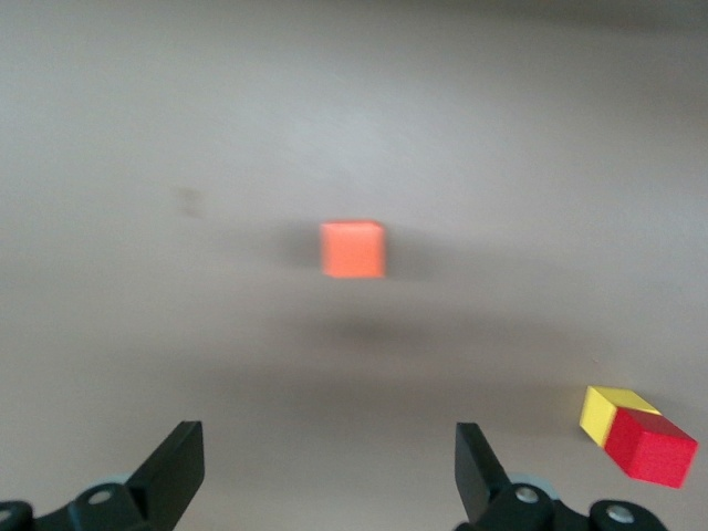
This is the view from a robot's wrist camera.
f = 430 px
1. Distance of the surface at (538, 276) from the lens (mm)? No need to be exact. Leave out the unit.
455
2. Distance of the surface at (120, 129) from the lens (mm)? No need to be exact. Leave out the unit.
438
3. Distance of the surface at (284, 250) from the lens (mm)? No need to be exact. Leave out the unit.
457
